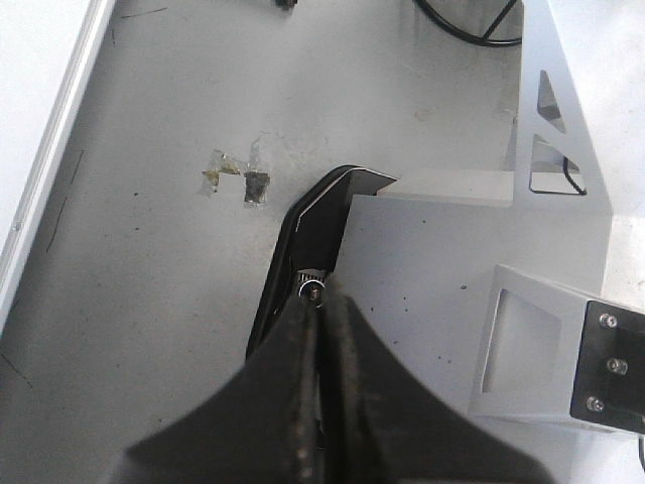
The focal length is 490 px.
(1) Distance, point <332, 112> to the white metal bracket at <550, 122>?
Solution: 68.2 centimeters
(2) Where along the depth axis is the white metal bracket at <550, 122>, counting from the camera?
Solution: 41.4 centimeters
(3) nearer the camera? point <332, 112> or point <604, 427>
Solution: point <604, 427>
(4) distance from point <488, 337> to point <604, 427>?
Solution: 21.5 centimeters
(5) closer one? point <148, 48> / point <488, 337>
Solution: point <488, 337>
